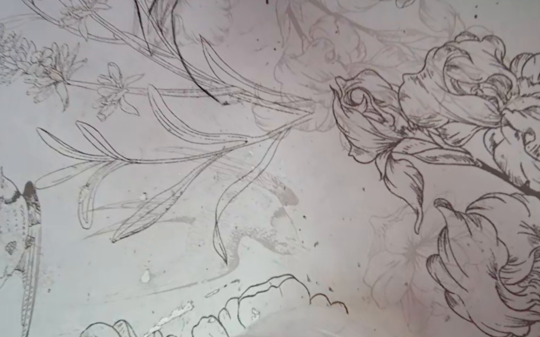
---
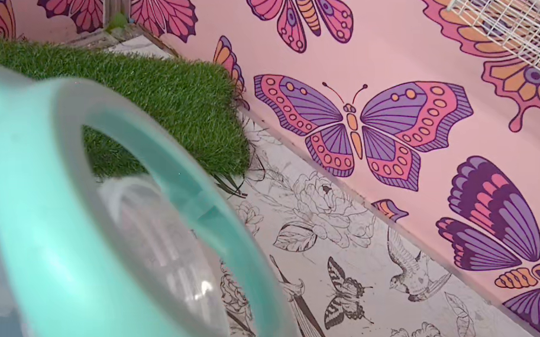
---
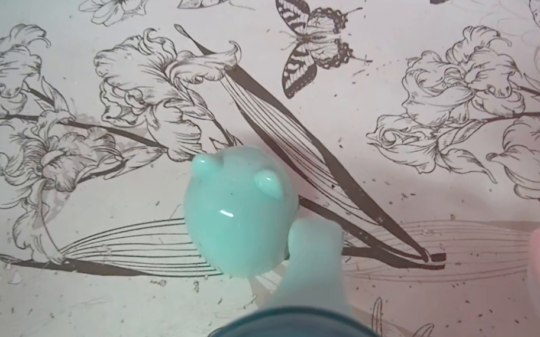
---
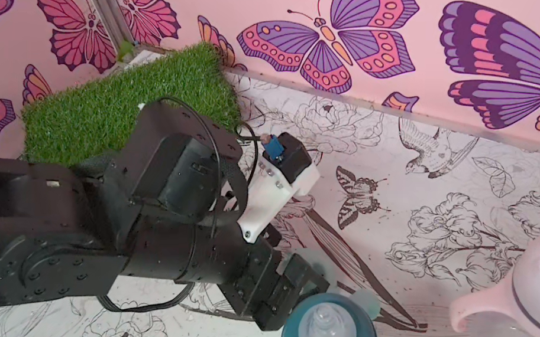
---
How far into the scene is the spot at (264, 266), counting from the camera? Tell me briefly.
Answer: The camera is 33.1 cm from the spot at (264, 266).
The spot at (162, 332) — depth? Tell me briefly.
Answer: Close to 44.3 cm.
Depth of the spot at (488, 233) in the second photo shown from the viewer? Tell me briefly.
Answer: I'd estimate 56.4 cm.
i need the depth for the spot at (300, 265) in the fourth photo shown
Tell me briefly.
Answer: 33.7 cm, roughly.
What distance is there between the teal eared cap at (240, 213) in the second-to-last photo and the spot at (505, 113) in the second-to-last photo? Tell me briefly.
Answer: Just about 19.6 cm.
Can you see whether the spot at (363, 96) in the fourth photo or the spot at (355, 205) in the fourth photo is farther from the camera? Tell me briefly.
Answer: The spot at (363, 96) in the fourth photo is further away.
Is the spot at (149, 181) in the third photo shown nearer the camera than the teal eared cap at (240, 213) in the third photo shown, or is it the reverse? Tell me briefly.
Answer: The teal eared cap at (240, 213) in the third photo shown is the nearer one.
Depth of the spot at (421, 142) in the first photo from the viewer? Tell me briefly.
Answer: About 21.0 cm from the camera.
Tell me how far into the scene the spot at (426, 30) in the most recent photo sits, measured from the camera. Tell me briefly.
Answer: About 53.4 cm.
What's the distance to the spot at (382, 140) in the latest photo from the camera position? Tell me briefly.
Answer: 57.2 cm or so.
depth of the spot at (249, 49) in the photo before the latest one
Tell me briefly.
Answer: Roughly 30.7 cm from the viewpoint.
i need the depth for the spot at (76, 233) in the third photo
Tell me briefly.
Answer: About 25.2 cm from the camera.
